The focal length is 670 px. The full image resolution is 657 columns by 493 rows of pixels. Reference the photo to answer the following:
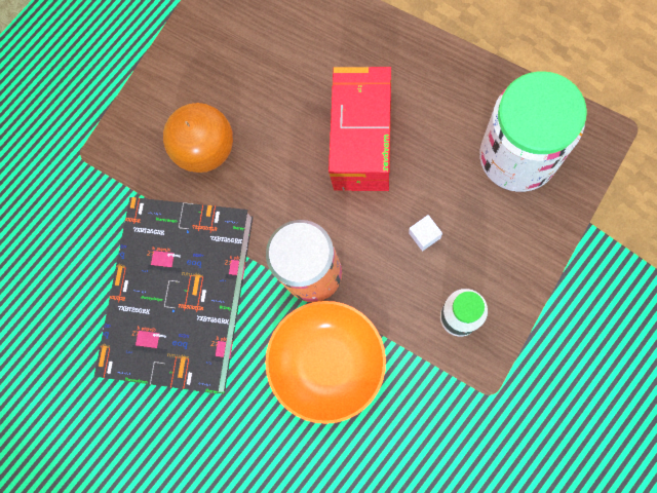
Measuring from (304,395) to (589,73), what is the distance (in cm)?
139.6

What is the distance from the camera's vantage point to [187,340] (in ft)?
2.382

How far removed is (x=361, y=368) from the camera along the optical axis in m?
0.727

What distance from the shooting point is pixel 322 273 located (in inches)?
25.07

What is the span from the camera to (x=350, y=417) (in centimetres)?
69.1

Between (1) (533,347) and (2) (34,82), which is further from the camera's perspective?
(2) (34,82)

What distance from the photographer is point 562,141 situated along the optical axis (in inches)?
24.89

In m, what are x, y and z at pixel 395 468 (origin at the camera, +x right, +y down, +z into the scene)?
(0.071, 0.235, 0.708)

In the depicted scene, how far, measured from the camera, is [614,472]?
2.256 feet

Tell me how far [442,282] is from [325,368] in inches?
6.31

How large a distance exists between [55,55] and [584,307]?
709 millimetres

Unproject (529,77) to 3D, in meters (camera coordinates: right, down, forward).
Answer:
(0.195, -0.164, 0.649)

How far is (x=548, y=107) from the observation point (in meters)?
0.641

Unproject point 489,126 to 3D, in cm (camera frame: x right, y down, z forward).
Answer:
(16.6, -12.4, 69.2)

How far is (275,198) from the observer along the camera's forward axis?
30.84 inches

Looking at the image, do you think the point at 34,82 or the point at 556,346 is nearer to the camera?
the point at 556,346

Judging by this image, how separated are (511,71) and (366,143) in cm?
21.4

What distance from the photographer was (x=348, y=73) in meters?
0.732

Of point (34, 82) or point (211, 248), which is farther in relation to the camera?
point (34, 82)

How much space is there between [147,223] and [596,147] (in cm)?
51.8

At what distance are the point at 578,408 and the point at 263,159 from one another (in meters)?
0.446
